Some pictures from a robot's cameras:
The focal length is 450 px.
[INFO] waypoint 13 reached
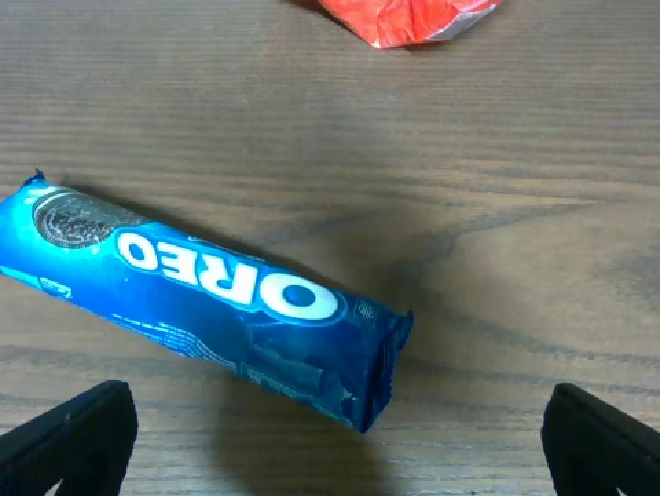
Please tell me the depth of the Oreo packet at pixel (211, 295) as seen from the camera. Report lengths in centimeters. approx. 16.4 centimeters
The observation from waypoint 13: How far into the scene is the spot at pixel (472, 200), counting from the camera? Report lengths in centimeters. approx. 21.8 centimeters
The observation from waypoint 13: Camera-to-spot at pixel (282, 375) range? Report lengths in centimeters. approx. 16.0 centimeters
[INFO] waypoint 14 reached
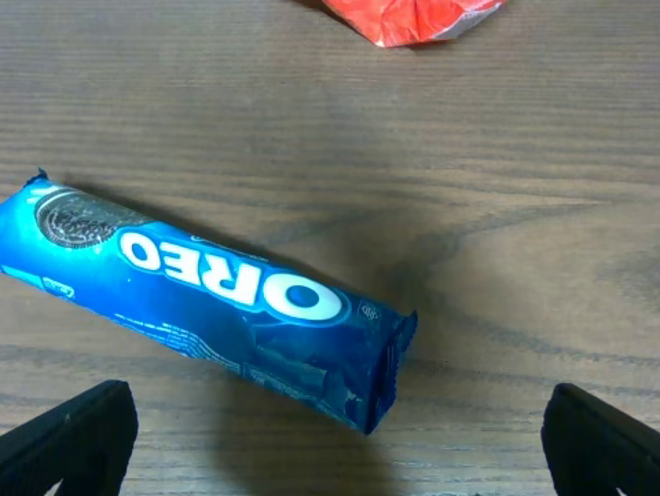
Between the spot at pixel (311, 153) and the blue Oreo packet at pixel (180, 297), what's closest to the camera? the blue Oreo packet at pixel (180, 297)
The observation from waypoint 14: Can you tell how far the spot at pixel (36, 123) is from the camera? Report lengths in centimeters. approx. 23.9 centimeters
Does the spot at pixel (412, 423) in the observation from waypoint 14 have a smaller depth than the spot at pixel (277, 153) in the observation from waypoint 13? yes
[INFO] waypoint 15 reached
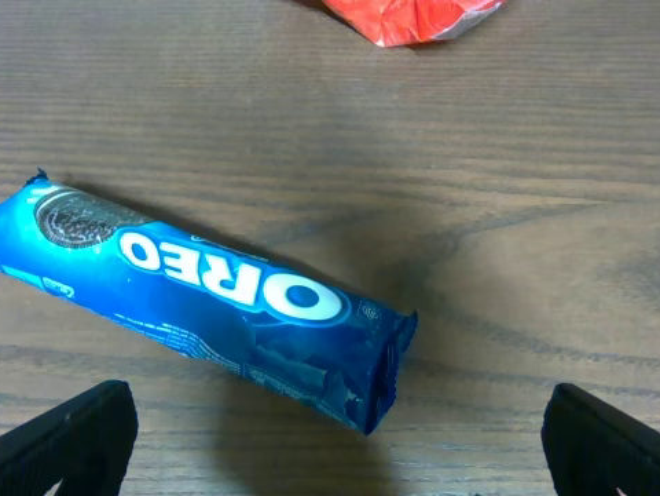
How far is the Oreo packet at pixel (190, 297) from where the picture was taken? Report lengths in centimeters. approx. 16.4 centimeters
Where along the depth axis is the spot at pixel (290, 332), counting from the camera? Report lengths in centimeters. approx. 15.8 centimeters
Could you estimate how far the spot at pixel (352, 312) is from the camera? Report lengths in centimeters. approx. 16.5 centimeters
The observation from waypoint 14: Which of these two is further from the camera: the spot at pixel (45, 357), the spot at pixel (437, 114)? the spot at pixel (437, 114)
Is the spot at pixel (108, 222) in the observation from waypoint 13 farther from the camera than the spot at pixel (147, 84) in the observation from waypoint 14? no
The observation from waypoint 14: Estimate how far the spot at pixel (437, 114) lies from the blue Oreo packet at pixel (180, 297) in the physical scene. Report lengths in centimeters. approx. 15.8 centimeters
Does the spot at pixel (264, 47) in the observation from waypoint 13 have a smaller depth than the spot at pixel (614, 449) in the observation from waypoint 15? no
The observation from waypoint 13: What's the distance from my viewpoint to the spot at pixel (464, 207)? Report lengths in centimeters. approx. 21.7 centimeters
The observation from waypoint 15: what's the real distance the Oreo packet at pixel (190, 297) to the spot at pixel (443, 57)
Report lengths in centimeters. approx. 18.8 centimeters
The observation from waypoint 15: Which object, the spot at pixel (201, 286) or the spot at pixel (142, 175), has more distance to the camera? the spot at pixel (142, 175)
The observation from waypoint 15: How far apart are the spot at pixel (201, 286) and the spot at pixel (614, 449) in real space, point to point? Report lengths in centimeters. approx. 13.3 centimeters
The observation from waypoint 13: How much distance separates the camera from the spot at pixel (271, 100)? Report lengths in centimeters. approx. 24.1 centimeters
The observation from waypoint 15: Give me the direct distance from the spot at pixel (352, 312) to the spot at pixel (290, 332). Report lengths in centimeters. approx. 2.4 centimeters
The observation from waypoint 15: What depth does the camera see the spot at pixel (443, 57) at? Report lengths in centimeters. approx. 24.7 centimeters
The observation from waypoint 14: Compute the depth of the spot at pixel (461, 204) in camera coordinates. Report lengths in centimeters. approx. 21.6 centimeters
